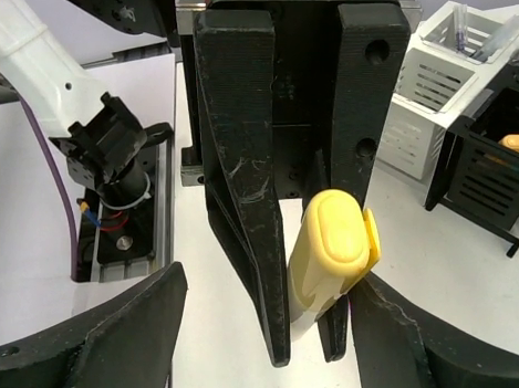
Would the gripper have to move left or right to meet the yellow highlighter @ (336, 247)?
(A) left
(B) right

B

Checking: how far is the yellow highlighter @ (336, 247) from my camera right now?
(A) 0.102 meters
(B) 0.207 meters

A

